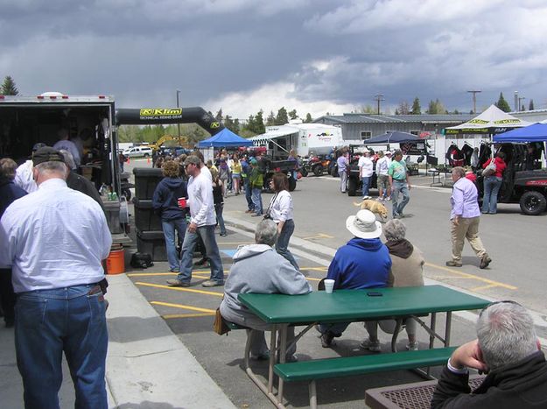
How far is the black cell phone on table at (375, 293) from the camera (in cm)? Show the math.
Endpoints: (366, 294), (382, 294)
True size ≈ 13.9 cm
Size in the image = 382 - 366 = 16 px
Focal length ≈ 560 px
Depth = focal length * true size / size in the image = 560 * 13.9 / 16 = 486.5 cm
